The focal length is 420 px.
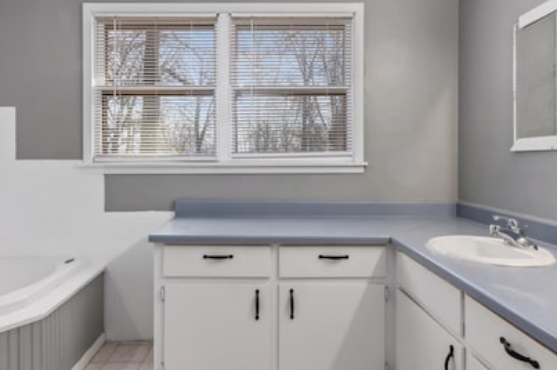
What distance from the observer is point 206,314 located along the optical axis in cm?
207

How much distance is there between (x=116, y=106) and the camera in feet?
8.56

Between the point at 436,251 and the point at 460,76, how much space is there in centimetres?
141

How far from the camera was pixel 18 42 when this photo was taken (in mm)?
2521

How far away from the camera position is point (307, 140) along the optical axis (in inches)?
106

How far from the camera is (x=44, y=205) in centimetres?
261

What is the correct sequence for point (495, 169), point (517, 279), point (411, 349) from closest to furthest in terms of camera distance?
1. point (517, 279)
2. point (411, 349)
3. point (495, 169)

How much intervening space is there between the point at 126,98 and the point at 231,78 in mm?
684

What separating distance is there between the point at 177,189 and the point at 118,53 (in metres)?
0.95

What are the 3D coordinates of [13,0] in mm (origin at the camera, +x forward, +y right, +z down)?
(2503, -1672, -1162)

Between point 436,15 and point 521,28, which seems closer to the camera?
point 521,28

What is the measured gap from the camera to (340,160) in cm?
266

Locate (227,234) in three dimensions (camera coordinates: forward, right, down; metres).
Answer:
(2.05, -0.25, 0.24)

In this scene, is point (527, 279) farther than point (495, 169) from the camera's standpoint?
No

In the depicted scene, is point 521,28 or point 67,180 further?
point 67,180

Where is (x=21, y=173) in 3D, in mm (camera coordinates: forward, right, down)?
(2576, -1634, -76)

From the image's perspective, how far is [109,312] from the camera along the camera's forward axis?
8.76 feet

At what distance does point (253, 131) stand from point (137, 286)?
48.7 inches

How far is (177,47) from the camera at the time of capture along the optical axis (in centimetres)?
261

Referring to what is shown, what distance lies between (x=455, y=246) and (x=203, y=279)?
119 centimetres

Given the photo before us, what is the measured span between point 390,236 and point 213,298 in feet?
2.98

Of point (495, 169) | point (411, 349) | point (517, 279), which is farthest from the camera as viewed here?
point (495, 169)

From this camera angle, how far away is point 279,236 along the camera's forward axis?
2.04 meters
